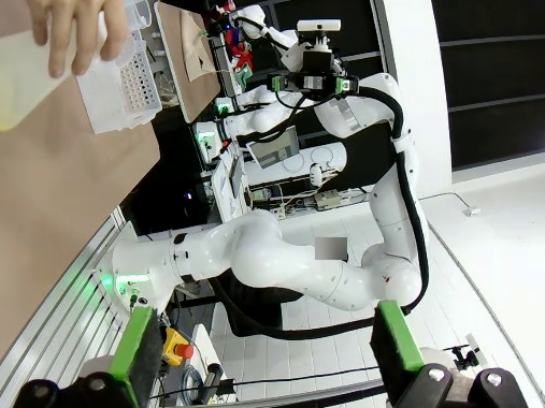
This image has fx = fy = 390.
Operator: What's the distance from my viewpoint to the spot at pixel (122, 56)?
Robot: around 0.76 meters
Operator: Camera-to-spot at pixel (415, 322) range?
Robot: around 2.82 meters
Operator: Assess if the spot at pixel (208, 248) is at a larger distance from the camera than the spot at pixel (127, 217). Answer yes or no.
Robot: no
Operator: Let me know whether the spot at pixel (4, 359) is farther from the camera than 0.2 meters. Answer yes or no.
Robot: yes
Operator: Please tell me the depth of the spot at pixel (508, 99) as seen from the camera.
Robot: around 4.31 meters
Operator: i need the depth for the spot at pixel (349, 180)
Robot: around 5.12 meters
